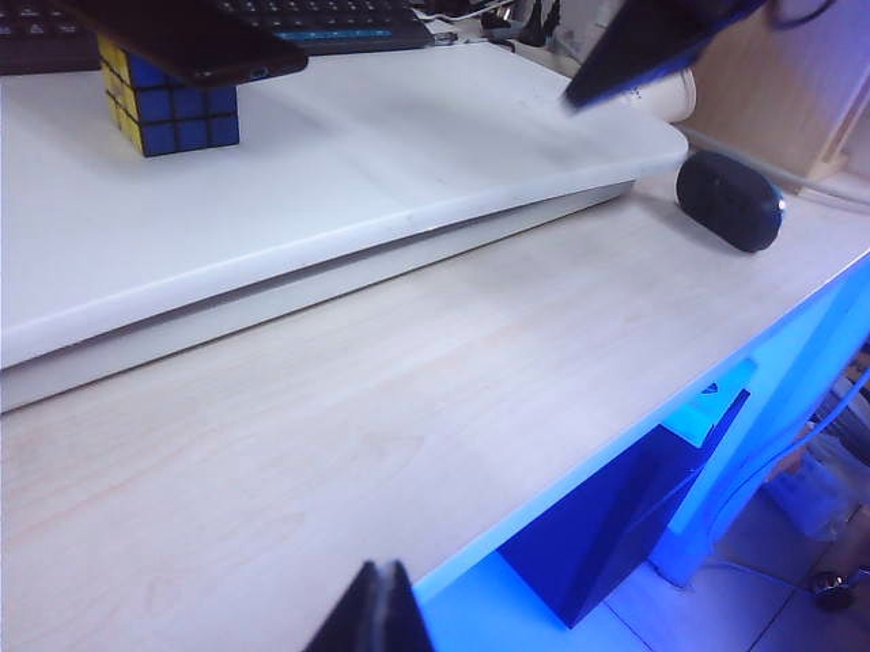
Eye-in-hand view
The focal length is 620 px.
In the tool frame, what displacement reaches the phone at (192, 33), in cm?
Left: 12.8 cm, up: 5.7 cm and forward: 29.5 cm
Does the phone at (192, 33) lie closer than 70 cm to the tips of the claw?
Yes
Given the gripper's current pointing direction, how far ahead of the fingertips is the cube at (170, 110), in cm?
~29.8 cm
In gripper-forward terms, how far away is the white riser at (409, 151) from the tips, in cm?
~35.5 cm
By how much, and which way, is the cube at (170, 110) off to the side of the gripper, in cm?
Left: 14.9 cm
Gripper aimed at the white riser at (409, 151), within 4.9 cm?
Yes
